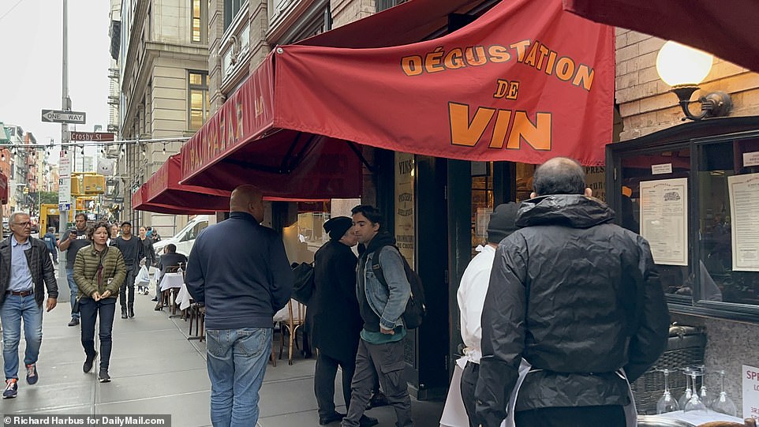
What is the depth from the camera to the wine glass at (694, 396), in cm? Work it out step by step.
Opposite edges: (692, 369), (695, 411)
Actual span across the view: about 22.7 cm
Span in pixels = sqrt((695 - 692)^2 + (411 - 369)^2) = 42 px
Focal length: about 580 px
Distance from the camera = focal length * actual span / span in pixels = 580 * 22.7 / 42 = 313.5 cm
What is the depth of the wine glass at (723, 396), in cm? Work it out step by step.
Opposite edges: (716, 370), (731, 416)
Actual span across the view: about 25.8 cm
Span in pixels = sqrt((731 - 716)^2 + (416 - 370)^2) = 48 px
Distance from the camera = focal length * actual span / span in pixels = 580 * 25.8 / 48 = 311.8 cm
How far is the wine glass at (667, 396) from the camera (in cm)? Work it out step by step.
Opposite edges: (662, 369), (672, 411)
Actual span across the view: about 24.3 cm
Span in pixels = sqrt((672 - 662)^2 + (411 - 369)^2) = 43 px
Distance from the camera = focal length * actual span / span in pixels = 580 * 24.3 / 43 = 327.8 cm
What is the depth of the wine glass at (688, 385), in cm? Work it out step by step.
Opposite edges: (689, 367), (682, 409)
Actual span across the view: about 23.7 cm
Span in pixels = sqrt((689 - 682)^2 + (409 - 367)^2) = 43 px
Distance from the camera = focal length * actual span / span in pixels = 580 * 23.7 / 43 = 319.7 cm
